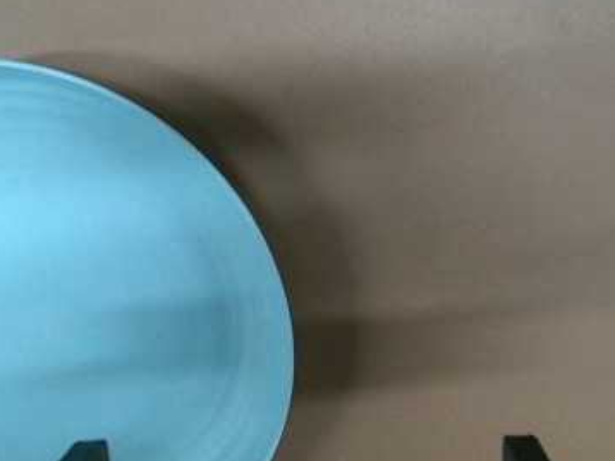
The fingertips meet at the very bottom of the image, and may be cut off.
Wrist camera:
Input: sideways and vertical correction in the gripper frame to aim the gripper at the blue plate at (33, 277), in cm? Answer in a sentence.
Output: The gripper should go 11.0 cm left and 2.1 cm up.
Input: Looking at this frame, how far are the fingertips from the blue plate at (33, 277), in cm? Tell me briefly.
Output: About 14.5 cm.
